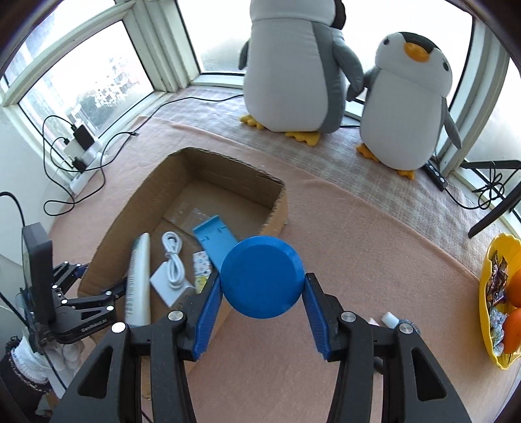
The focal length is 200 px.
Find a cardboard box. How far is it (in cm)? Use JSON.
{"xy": [194, 185], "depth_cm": 27.8}
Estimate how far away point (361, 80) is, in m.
0.189
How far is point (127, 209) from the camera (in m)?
0.213
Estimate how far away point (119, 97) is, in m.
0.388
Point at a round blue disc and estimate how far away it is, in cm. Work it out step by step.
Position in the image: (261, 272)
Endpoints: (220, 277), (304, 277)
Span in pixels = 304 - 220 = 84 px
Real span ≈ 4.7 cm
Distance from the camera = focal length × real span / span in pixels = 200 × 4.7 / 84 = 11.2 cm
